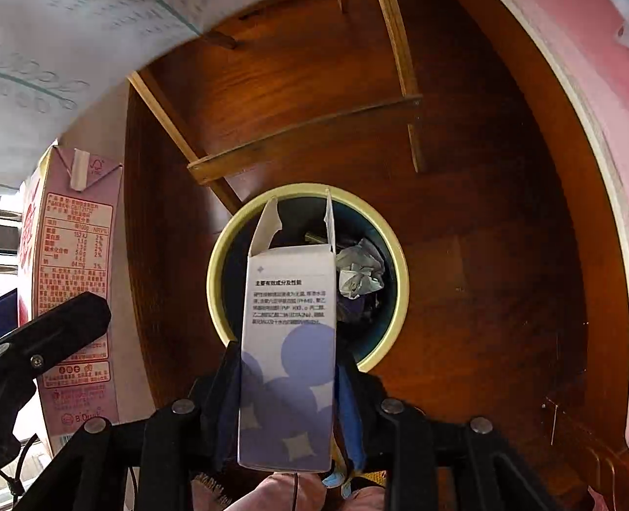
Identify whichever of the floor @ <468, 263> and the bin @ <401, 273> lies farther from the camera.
The floor, by depth.

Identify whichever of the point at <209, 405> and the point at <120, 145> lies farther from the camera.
The point at <120, 145>, by depth.

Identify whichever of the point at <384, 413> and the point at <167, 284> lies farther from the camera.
The point at <167, 284>, by depth.

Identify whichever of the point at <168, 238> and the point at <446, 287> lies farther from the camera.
The point at <168, 238>, by depth.

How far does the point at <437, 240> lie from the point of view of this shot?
It's roughly 53.5 cm from the lens.

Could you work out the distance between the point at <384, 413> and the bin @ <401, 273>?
~25.3 cm

